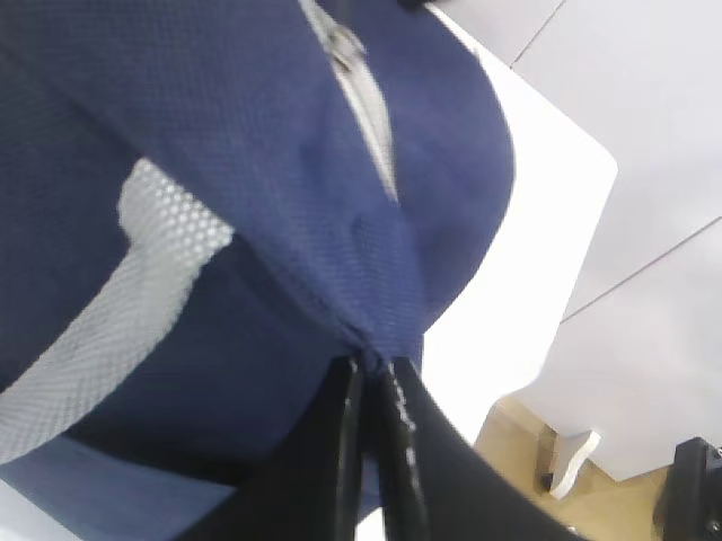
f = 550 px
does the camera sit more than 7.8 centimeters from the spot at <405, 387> Yep.
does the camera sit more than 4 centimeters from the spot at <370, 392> Yep.
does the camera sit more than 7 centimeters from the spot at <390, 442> Yep.
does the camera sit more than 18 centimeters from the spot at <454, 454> Nope.
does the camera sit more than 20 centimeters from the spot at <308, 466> Nope.
